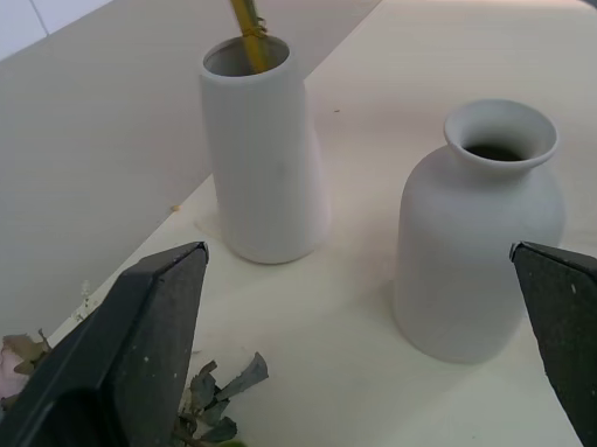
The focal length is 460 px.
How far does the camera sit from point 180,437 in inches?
9.20

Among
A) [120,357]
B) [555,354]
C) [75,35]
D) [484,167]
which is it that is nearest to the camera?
[120,357]

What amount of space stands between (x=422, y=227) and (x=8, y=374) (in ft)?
0.647

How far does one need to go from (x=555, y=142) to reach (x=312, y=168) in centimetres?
14.5

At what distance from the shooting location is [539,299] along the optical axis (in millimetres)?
91

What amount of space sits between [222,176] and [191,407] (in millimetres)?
132

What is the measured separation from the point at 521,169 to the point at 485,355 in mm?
123

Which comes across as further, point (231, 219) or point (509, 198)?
point (231, 219)

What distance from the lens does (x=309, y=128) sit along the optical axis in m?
0.279

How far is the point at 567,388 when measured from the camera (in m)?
0.081

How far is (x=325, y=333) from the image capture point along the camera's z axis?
0.930 feet

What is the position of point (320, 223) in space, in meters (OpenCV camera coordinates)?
(0.016, 0.000, 0.322)

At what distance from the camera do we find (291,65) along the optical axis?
0.798ft

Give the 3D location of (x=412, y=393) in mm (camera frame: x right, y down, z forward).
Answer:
(63, 95, 252)

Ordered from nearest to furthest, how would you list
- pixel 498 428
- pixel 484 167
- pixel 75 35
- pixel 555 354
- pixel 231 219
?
1. pixel 555 354
2. pixel 484 167
3. pixel 498 428
4. pixel 231 219
5. pixel 75 35

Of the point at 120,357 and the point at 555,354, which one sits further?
the point at 555,354

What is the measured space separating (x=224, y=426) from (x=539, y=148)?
0.208 m

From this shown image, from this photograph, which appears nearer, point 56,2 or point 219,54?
point 219,54

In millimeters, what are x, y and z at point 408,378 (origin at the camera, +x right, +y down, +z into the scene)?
(62, 88, 258)

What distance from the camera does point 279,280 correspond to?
31.5 cm

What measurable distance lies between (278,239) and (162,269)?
0.224m

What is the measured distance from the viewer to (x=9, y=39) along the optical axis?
602mm

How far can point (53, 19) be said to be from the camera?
64.4cm
